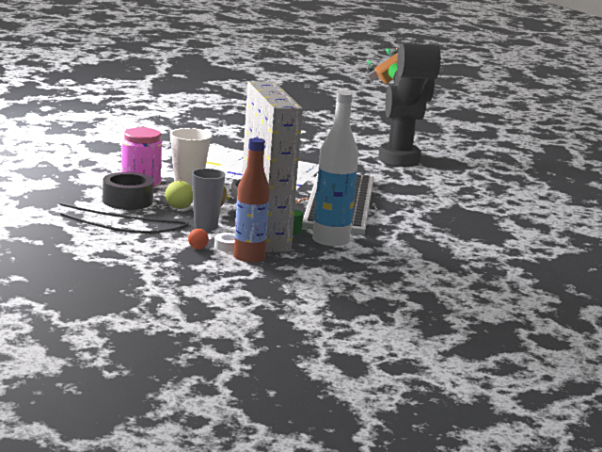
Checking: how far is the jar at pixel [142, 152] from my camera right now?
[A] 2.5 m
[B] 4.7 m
[A] 2.5 m
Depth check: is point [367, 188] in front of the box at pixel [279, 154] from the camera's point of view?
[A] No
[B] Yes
[A] No
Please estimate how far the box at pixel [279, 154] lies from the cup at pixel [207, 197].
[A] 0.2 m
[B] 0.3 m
[A] 0.2 m
